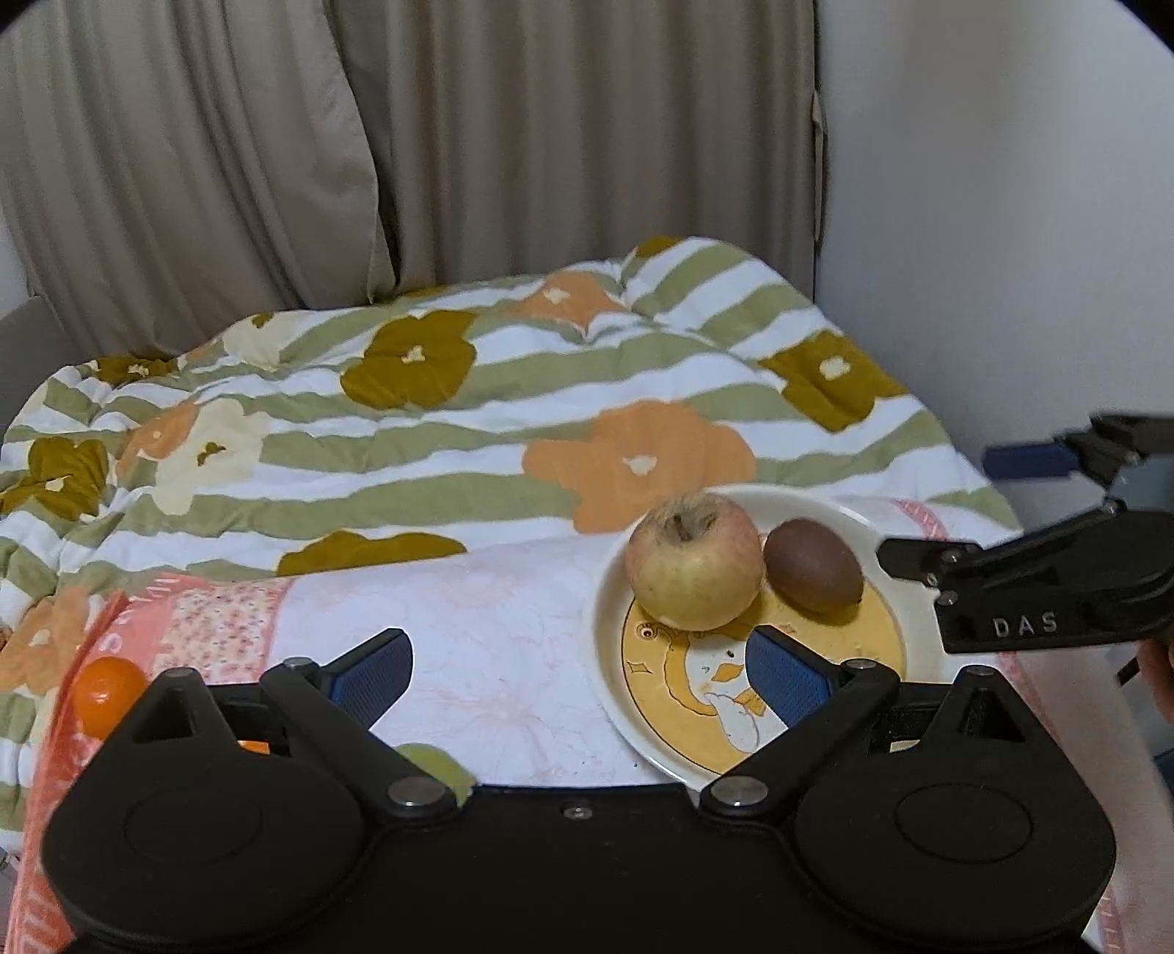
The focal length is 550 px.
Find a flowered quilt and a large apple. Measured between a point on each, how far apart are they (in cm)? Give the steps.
Flowered quilt: pixel (438, 422), depth ≈ 78.9 cm
Large apple: pixel (695, 551), depth ≈ 26.2 cm
Difference across the image ≈ 30.4 cm
Depth difference = 78.9 - 26.2 = 52.7 cm
Distance = √(difference across the image² + depth difference²) = √(30.4² + 52.7²) = 60.8 cm
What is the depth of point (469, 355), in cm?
84.2
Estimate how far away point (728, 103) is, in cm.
99.6
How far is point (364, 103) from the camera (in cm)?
85.6
